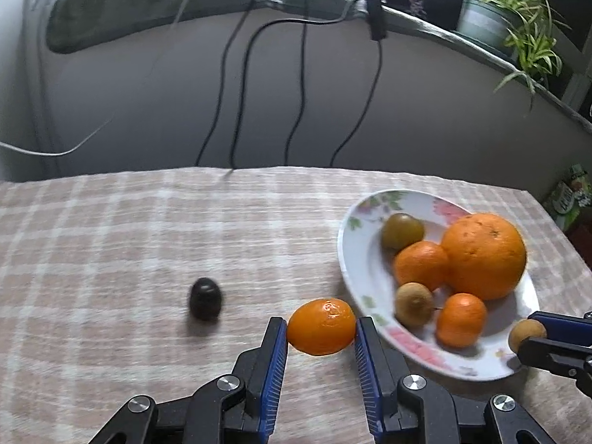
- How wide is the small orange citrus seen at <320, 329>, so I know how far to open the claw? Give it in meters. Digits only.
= 0.027
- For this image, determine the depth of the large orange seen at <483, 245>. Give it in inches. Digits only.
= 7.7
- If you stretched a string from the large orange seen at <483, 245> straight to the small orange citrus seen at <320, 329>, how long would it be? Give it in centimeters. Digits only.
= 14.6
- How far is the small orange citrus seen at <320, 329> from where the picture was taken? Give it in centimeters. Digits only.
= 11.4
